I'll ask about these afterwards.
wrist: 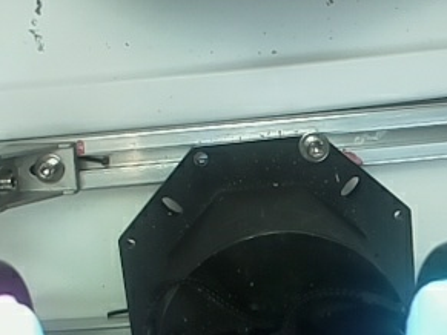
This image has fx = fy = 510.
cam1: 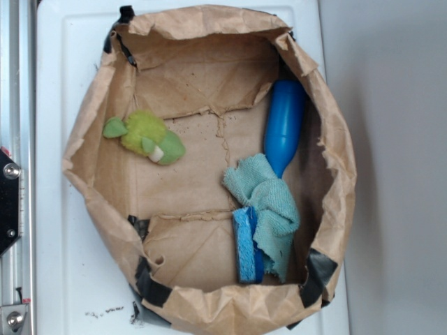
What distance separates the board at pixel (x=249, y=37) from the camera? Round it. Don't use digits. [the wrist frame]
Twenty-six centimetres.
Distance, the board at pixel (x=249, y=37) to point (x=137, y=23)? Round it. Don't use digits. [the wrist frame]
Six centimetres.
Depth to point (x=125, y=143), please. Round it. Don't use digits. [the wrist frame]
Twenty-seven centimetres.
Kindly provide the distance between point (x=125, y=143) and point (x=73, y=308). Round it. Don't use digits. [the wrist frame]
Nine centimetres.
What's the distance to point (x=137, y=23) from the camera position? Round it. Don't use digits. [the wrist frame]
Twenty-six centimetres.
